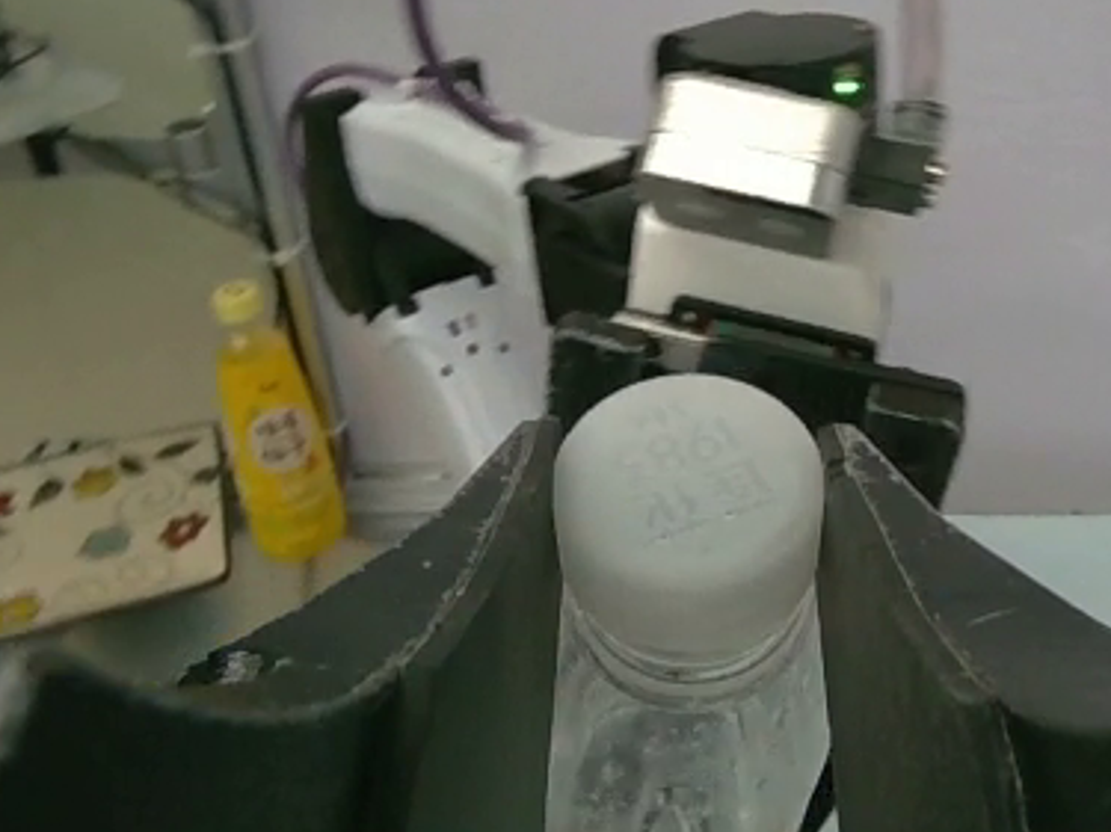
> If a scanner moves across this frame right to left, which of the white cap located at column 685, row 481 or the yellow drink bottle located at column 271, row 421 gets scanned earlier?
The white cap.
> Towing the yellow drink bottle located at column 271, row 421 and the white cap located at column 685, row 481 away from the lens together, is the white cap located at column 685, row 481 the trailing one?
Yes.
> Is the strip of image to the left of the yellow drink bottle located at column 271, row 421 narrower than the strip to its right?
Yes.
